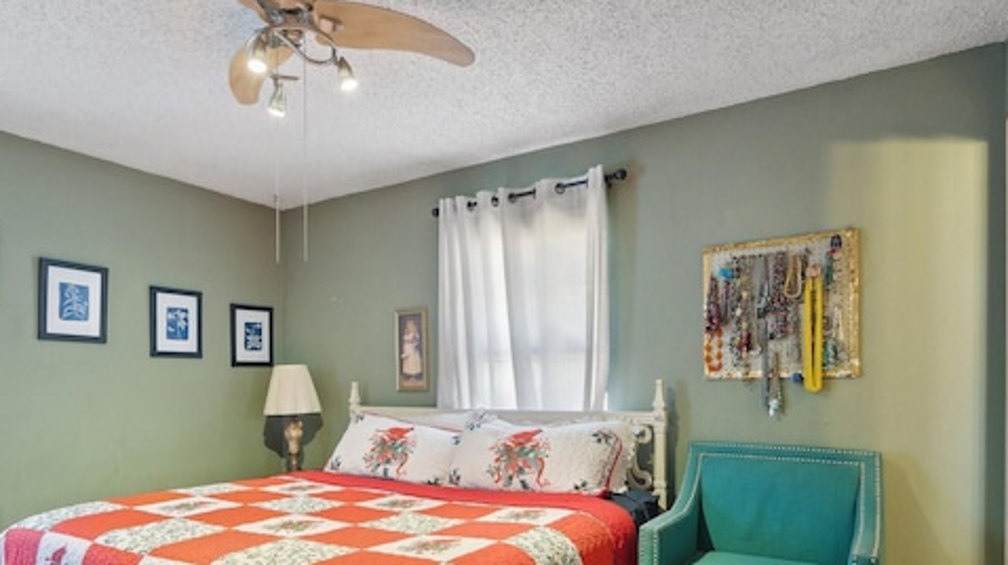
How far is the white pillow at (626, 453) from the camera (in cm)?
297.1
